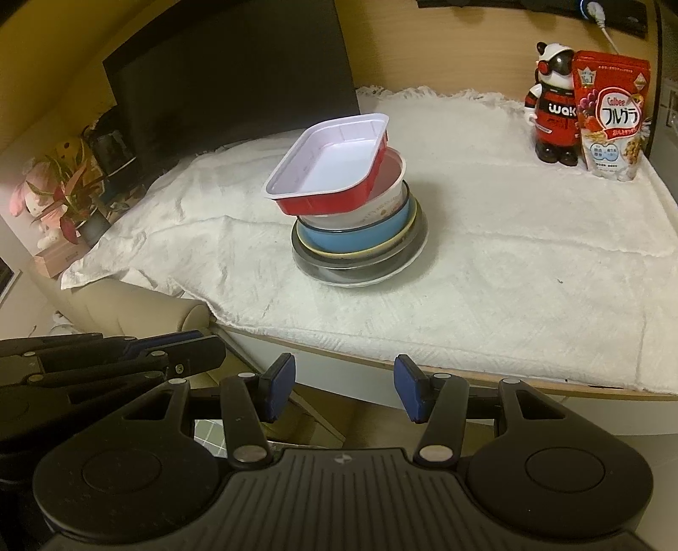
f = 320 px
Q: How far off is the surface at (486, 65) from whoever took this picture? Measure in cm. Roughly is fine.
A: 49 cm
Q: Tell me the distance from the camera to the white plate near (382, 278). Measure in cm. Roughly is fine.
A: 38 cm
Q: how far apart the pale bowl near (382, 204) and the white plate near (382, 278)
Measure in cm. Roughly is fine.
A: 9 cm
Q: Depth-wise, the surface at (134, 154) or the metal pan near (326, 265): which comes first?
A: the metal pan near (326, 265)
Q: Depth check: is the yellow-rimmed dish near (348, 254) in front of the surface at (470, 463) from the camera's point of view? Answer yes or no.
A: no
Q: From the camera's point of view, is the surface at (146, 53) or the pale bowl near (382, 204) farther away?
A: the surface at (146, 53)
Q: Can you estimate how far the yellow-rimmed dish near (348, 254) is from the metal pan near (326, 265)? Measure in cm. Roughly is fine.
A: 3 cm
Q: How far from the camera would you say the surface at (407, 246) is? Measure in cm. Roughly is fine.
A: 37 cm
